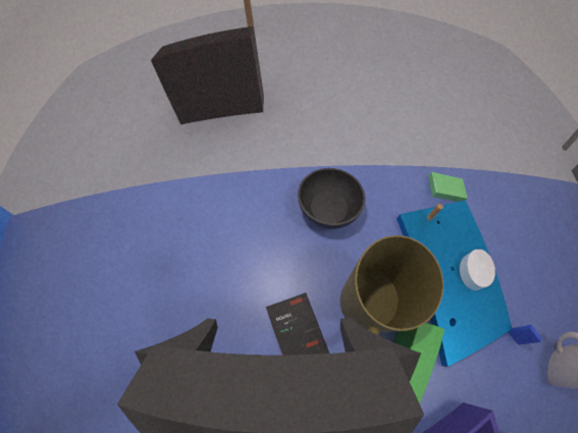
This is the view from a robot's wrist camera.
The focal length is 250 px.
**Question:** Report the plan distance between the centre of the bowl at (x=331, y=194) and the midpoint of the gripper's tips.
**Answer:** 170 millimetres.

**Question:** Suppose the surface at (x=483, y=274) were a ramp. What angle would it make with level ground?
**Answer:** 0 deg.

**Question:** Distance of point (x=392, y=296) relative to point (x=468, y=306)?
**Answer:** 112 millimetres.

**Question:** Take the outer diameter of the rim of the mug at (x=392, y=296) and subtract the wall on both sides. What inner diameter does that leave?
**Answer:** 79 millimetres.

